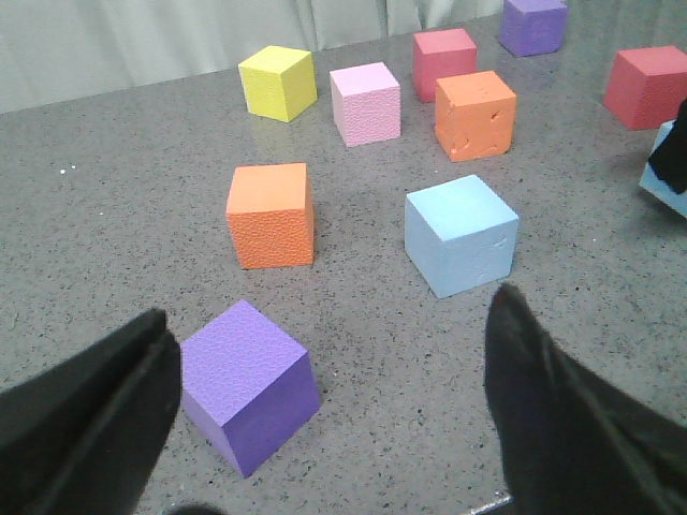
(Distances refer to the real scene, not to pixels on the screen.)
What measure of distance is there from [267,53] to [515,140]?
0.969ft

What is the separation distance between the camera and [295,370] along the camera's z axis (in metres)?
0.292

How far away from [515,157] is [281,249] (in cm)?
25.8

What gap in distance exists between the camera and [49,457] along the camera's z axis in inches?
2.72

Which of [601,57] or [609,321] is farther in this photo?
[601,57]

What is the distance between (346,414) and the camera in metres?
0.326

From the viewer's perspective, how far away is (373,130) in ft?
1.808

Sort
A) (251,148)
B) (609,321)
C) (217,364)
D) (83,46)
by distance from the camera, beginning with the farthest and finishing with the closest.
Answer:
(83,46) > (251,148) > (609,321) > (217,364)

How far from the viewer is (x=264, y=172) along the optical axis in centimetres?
42.6

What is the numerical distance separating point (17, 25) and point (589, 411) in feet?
2.436

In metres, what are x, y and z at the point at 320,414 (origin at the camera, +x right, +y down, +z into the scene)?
(-0.015, 0.112, 0.327)

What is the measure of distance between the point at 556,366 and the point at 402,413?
0.253m

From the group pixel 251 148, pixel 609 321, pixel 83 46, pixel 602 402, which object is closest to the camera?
pixel 602 402

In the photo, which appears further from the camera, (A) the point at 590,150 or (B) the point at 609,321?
(A) the point at 590,150

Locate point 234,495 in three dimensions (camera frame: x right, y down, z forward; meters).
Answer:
(-0.061, 0.145, 0.295)

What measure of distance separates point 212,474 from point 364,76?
1.303ft

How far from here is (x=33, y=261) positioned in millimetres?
458

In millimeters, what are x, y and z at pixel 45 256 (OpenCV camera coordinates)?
(-260, 20, 461)

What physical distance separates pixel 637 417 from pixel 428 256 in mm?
311

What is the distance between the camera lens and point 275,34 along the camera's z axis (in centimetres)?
72.7

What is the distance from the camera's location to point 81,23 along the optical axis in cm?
64.6

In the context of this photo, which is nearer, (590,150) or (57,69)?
(590,150)

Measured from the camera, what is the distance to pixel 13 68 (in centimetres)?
65.2
